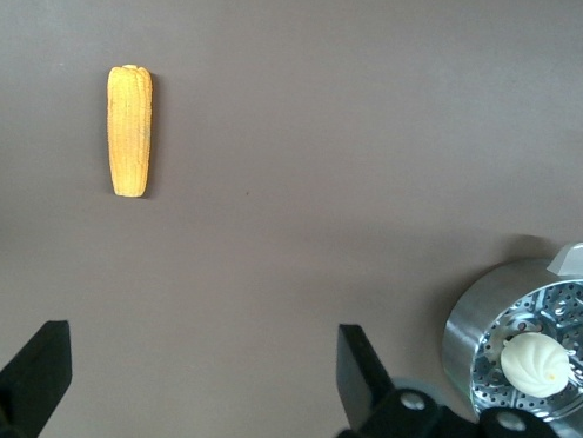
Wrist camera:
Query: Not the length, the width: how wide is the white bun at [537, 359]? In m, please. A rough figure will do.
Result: 0.08 m
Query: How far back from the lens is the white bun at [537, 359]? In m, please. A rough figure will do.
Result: 0.57 m
